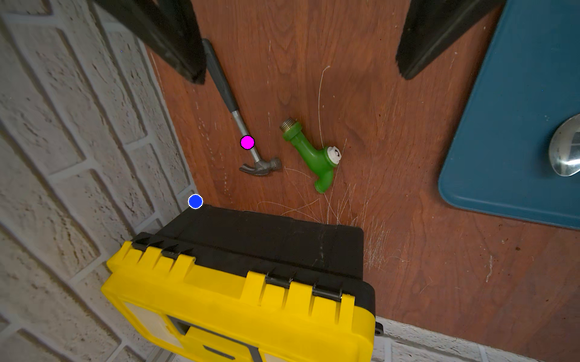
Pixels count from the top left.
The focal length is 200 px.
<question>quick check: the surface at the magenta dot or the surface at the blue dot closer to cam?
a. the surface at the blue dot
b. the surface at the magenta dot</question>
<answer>b. the surface at the magenta dot</answer>
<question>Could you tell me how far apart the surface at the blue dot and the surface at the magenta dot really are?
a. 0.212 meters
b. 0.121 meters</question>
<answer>a. 0.212 meters</answer>
